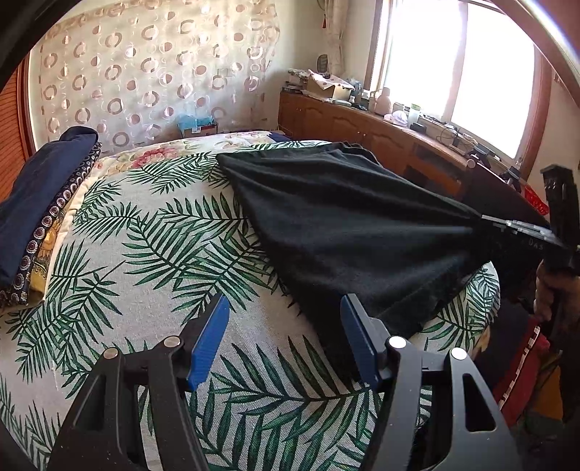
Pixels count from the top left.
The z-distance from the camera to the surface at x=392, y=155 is 119.7 centimetres.
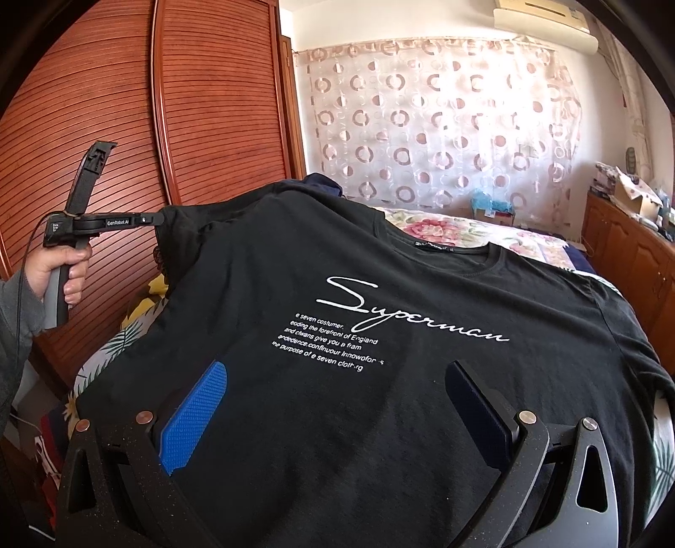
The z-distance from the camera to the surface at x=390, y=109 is 160.4 centimetres.
